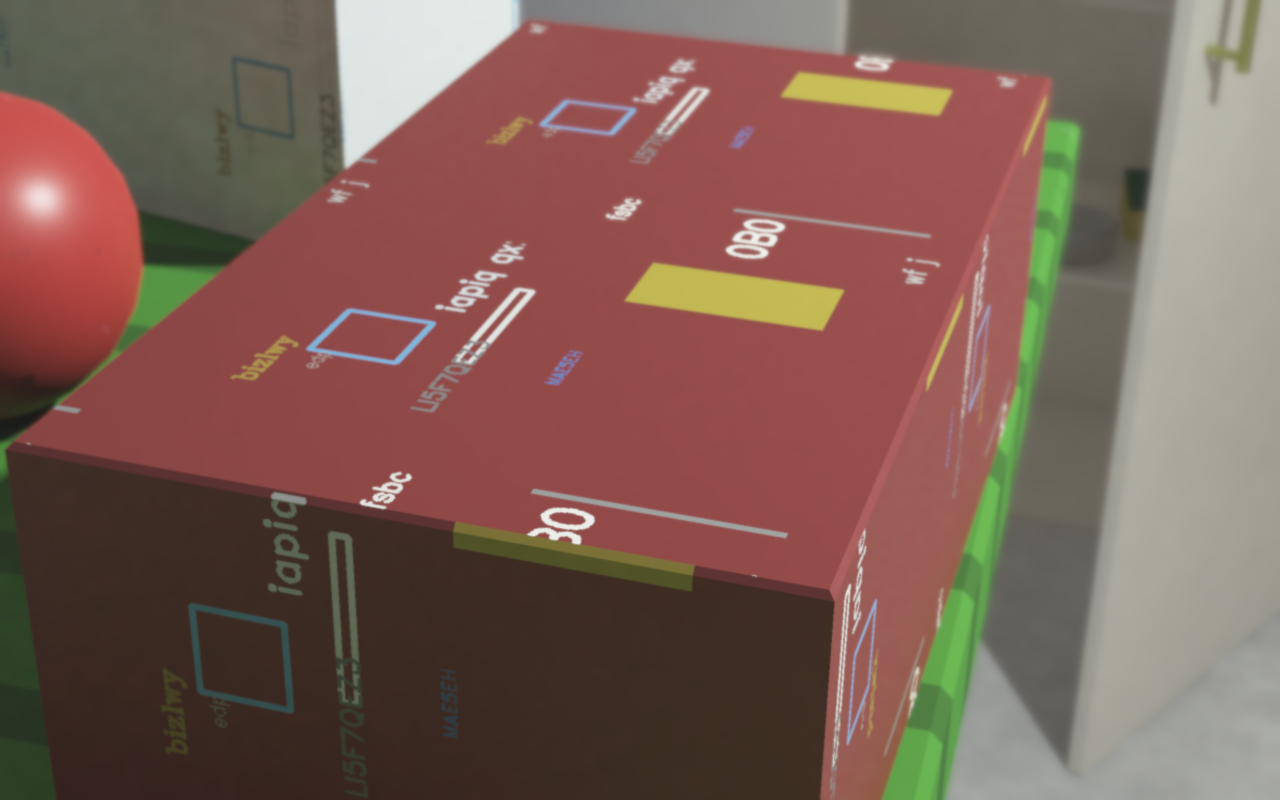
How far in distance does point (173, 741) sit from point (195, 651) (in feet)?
0.05

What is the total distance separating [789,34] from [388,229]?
158.7cm

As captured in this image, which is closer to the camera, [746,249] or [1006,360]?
[746,249]

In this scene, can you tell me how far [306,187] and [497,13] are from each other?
6.5cm

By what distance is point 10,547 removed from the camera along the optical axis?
0.34 m

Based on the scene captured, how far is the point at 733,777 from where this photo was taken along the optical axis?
0.748 ft

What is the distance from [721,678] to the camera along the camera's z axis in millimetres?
222

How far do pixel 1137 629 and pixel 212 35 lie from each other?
57.41 inches

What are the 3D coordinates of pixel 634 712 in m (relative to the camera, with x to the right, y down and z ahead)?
(-0.001, 0.035, 0.228)

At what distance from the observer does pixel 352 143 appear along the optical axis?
429 mm

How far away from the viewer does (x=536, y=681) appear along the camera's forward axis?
0.23 m

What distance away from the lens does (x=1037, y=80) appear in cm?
36.0

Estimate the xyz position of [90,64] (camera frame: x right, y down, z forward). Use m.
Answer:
(-0.122, -0.074, 0.453)

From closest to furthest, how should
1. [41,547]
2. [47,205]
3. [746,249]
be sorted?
[41,547] → [746,249] → [47,205]

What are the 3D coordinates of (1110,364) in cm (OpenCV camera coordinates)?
(53.9, -4.1, 233.8)

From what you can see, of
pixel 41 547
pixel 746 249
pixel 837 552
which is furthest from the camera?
pixel 746 249

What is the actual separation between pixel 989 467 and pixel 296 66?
0.550ft

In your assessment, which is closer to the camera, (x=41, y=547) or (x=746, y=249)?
(x=41, y=547)

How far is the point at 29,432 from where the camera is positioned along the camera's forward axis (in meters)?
0.24

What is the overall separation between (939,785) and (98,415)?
0.449ft

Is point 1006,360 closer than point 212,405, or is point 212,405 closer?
point 212,405

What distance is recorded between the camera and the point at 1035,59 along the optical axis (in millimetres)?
2210

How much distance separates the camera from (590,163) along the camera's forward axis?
32.1 cm
